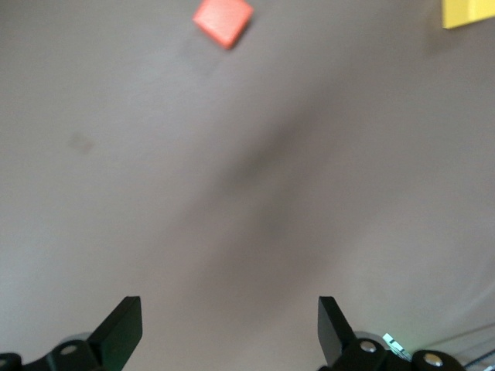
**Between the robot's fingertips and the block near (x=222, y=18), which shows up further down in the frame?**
The robot's fingertips

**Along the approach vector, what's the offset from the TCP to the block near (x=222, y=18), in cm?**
About 20.5 cm

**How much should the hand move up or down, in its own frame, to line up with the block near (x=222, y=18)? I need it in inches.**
Up 9.6 in

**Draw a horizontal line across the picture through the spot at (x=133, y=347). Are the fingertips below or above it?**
Above

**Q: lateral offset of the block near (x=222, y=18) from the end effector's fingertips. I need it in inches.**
Left 0.9 in

